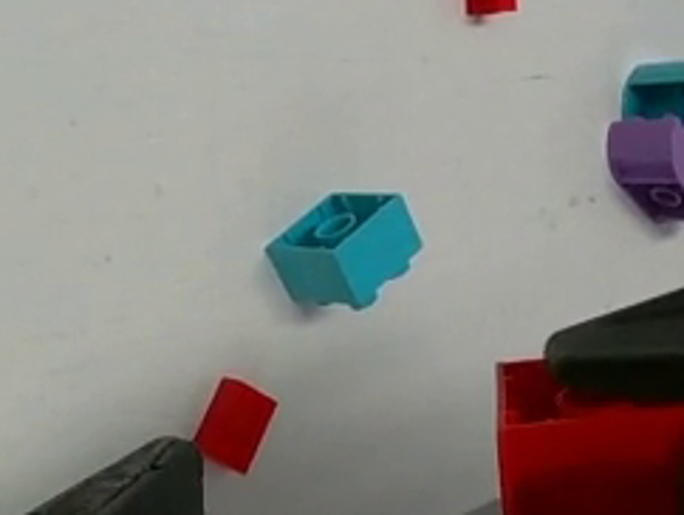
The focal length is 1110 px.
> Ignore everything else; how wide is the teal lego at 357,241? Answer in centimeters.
I'd estimate 4.5 cm.
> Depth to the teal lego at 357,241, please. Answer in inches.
It's 12.7 in away.
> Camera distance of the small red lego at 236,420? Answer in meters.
It's roughly 0.326 m from the lens.
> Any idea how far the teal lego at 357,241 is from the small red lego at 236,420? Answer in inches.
Approximately 2.5 in.
